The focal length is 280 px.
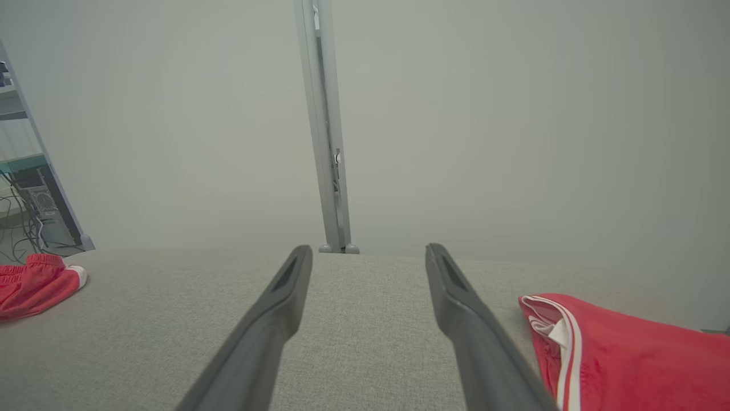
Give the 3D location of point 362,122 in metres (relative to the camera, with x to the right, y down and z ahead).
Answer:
(-0.002, -0.191, 0.658)

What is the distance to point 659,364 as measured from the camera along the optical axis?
199 millimetres

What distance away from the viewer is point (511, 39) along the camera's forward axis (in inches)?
20.98

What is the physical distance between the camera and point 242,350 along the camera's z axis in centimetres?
6.7

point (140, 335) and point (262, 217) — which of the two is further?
point (262, 217)

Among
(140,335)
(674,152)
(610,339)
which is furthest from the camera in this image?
(674,152)

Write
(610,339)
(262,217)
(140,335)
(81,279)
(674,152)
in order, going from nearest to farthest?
1. (610,339)
2. (140,335)
3. (81,279)
4. (674,152)
5. (262,217)

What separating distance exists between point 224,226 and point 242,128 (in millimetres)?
302

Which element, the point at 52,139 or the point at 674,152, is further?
the point at 52,139

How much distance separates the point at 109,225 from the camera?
0.934 metres

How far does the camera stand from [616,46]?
490 millimetres

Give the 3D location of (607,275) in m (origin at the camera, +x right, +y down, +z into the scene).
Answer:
(0.327, 0.096, 0.368)

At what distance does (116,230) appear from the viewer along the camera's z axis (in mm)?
937

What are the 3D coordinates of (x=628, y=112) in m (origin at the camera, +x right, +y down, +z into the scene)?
(0.506, -0.176, 0.517)

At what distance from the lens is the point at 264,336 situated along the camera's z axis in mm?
73

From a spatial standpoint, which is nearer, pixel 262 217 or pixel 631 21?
pixel 631 21

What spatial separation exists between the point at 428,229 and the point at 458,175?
151mm

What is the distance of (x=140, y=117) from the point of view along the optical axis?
0.768 meters

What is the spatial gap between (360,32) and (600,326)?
2.078 ft

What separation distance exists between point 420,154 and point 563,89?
301mm

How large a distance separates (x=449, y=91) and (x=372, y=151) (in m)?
0.212

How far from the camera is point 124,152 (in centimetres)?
81.8

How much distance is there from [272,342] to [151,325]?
34.0 cm
